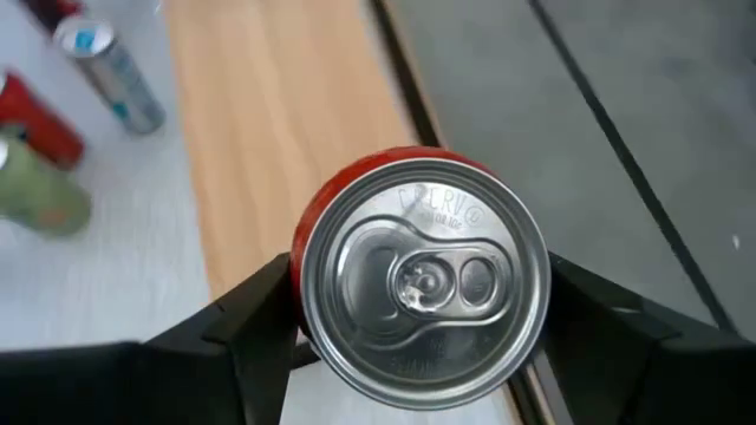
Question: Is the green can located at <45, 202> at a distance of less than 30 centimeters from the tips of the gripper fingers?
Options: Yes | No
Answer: No

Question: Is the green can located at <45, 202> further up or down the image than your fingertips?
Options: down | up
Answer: up

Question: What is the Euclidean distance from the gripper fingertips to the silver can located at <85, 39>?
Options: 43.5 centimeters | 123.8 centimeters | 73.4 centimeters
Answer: 43.5 centimeters

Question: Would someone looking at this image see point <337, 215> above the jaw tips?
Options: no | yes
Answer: yes

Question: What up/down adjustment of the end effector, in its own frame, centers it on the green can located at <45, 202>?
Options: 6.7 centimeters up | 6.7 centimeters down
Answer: 6.7 centimeters down

